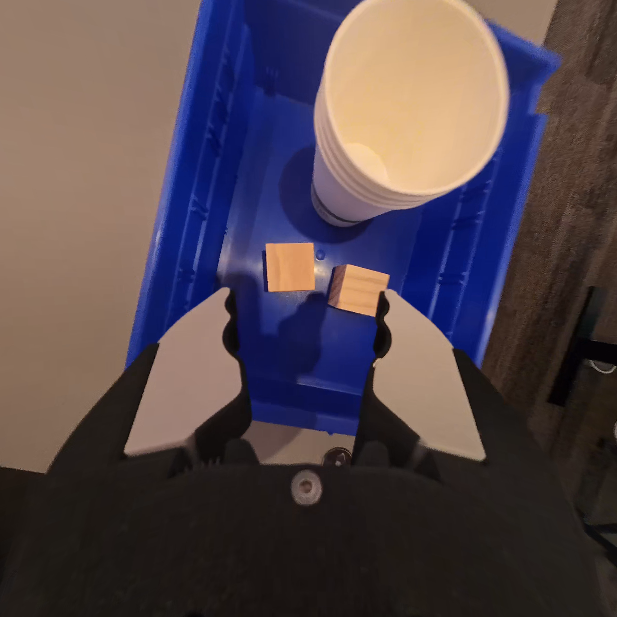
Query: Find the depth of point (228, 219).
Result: 23.7 centimeters or so.
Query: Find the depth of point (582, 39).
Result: 106.7 centimeters or so.
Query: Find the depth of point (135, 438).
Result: 6.0 centimeters or so.
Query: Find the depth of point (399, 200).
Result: 13.3 centimeters or so.
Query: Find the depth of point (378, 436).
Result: 7.2 centimeters or so.
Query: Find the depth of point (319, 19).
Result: 16.9 centimeters or so.
